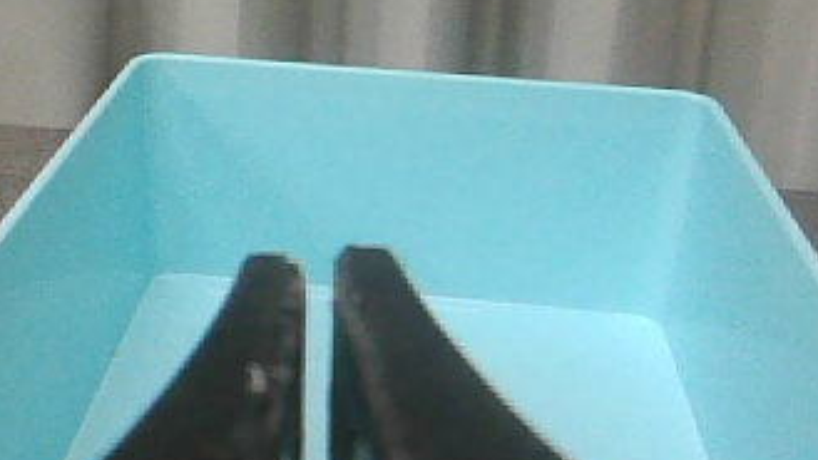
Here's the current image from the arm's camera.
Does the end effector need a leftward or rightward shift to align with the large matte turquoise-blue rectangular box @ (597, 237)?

Right, no doubt.

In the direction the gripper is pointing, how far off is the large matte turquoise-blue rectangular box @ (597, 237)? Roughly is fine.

Estimated 36 centimetres.

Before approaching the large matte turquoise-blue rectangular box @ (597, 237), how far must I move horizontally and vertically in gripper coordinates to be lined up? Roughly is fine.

It's 12 centimetres right and 18 centimetres down in the gripper's frame.

